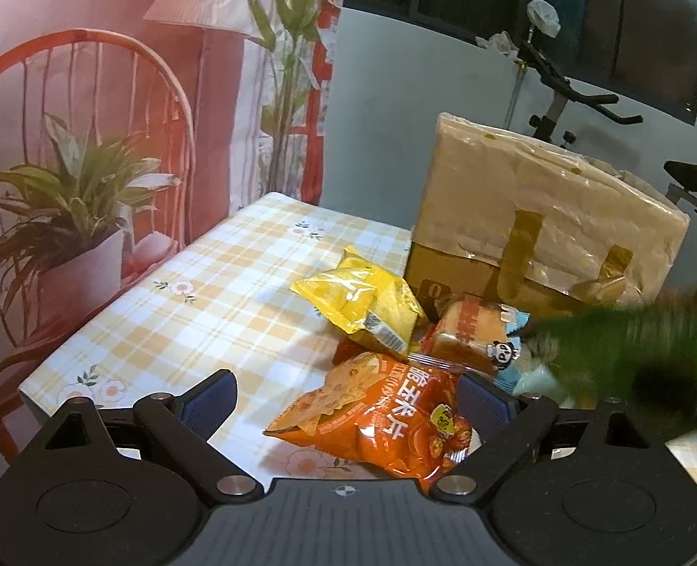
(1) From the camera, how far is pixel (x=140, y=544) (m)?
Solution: 0.039 m
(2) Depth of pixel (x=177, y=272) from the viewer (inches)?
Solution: 17.7 in
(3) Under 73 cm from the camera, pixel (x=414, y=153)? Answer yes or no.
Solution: No
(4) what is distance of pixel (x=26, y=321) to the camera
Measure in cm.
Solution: 29.1 cm
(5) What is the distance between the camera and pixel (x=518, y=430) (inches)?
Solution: 3.0 in
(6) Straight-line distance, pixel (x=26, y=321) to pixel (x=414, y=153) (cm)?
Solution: 146.1 cm
